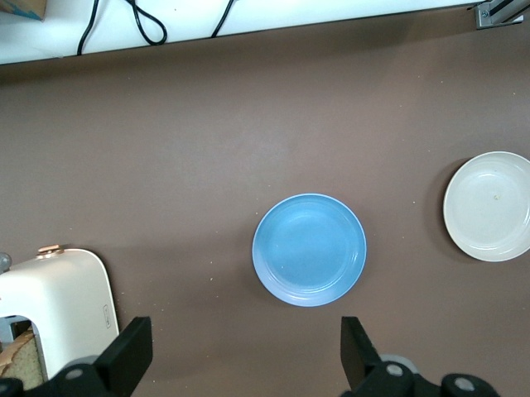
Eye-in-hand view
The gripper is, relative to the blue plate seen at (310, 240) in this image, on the left.
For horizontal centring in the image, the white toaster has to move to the right.
